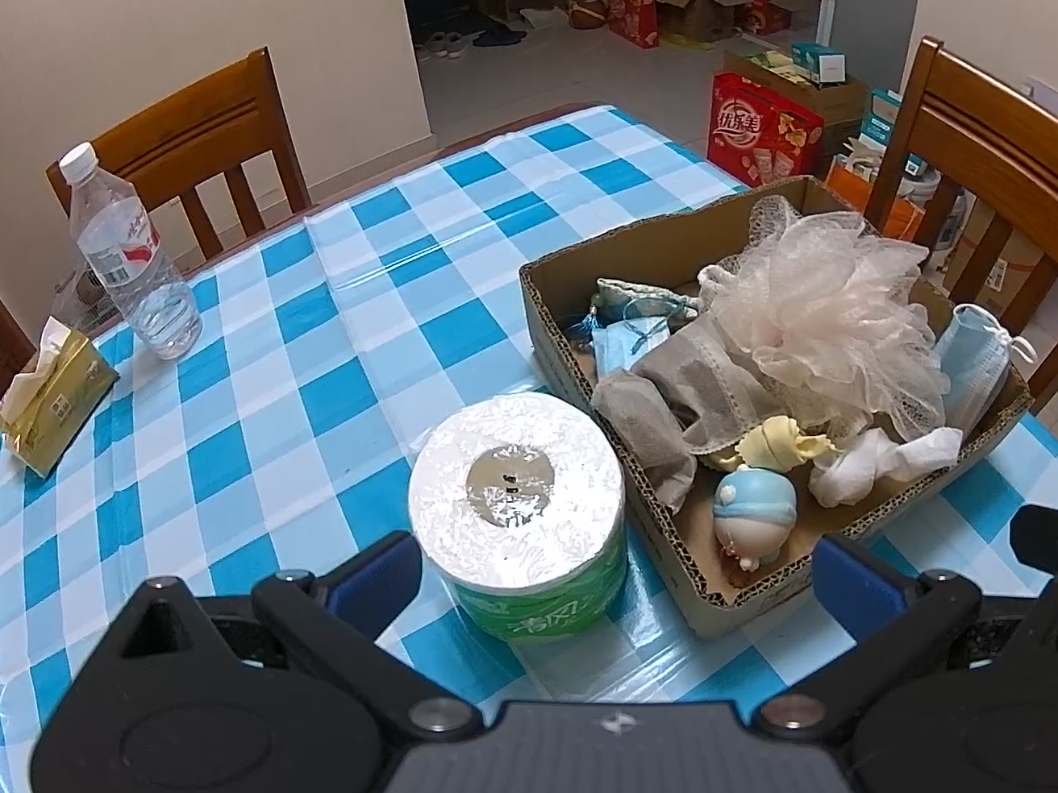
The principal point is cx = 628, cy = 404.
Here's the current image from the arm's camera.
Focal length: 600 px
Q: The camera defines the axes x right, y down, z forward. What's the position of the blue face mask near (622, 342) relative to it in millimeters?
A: [3, -33, 382]
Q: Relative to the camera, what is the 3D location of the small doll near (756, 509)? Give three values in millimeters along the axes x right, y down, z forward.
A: [72, 60, 305]
